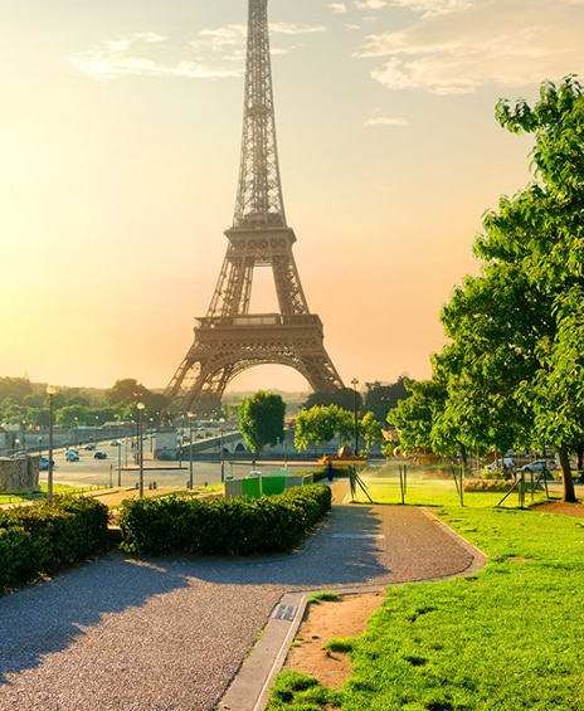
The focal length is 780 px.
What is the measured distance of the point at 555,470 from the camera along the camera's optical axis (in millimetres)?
63723

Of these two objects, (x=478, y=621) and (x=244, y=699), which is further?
(x=478, y=621)

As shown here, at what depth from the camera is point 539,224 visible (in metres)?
16.9

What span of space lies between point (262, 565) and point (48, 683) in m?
8.95

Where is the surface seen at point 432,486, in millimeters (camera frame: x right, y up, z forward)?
(7246, -6792, 42248)

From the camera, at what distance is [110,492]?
44.9 meters

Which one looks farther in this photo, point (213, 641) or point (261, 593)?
point (261, 593)

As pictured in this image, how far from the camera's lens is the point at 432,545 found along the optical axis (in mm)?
20459

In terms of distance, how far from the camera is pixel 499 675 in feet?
29.1

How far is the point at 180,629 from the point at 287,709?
12.7 feet

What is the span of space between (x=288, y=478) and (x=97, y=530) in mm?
23523

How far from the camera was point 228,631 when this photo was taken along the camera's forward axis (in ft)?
38.2

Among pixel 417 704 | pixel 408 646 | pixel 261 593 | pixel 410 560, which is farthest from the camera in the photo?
pixel 410 560

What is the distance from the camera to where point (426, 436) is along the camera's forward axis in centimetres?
4279

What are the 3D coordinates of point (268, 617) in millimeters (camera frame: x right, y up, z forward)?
(-392, -4111, 12623)

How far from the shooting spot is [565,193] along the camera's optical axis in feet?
43.2

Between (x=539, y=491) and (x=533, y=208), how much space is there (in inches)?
966

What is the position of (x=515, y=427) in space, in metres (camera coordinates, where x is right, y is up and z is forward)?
(7.95, -2.53, 29.14)

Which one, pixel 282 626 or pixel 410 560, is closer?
pixel 282 626

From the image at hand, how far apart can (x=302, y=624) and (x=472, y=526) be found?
42.3 feet

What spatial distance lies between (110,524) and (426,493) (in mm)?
22140

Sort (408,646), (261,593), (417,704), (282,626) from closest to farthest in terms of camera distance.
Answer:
(417,704) → (408,646) → (282,626) → (261,593)

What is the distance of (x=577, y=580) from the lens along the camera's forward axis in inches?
563
